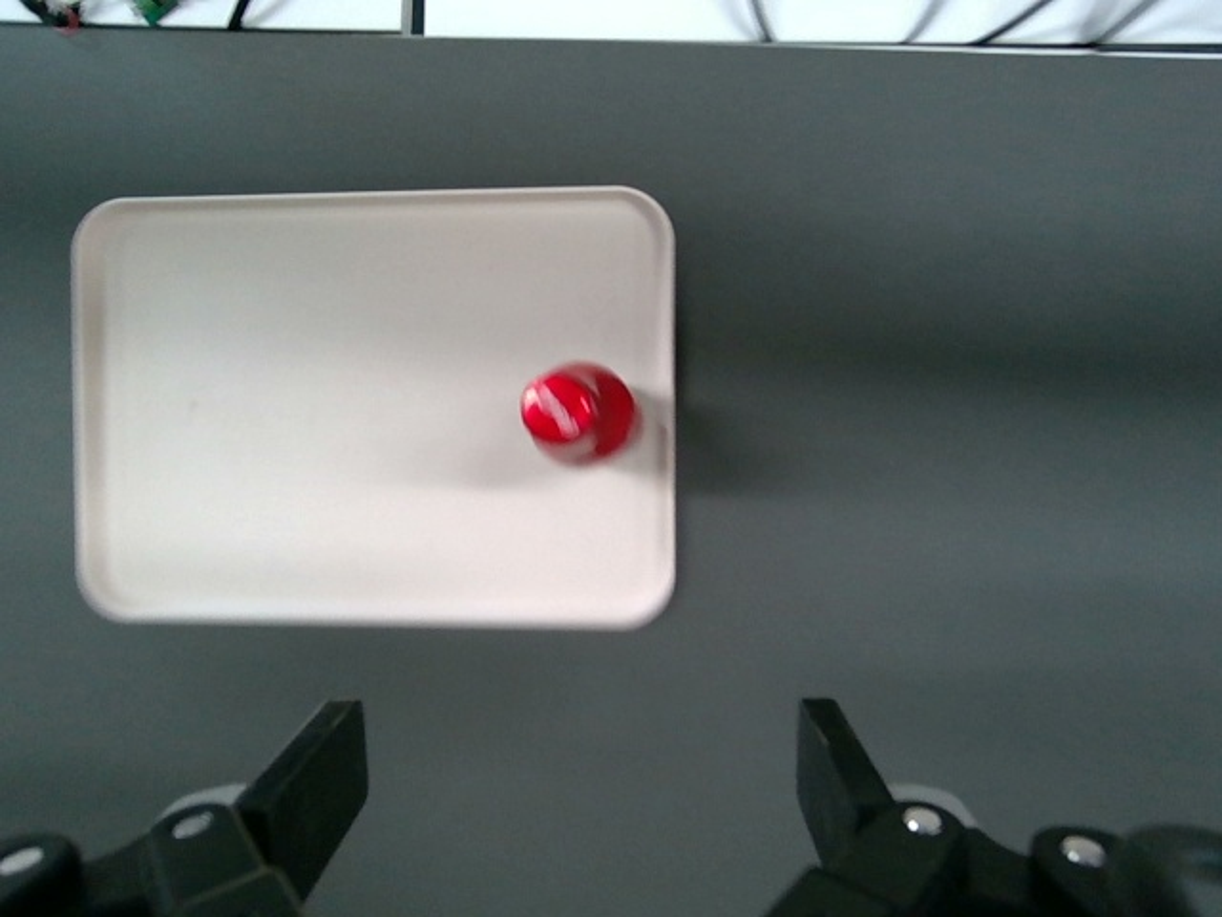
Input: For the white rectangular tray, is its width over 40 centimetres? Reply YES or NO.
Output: NO
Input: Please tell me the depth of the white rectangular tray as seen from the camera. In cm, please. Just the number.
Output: 45.3
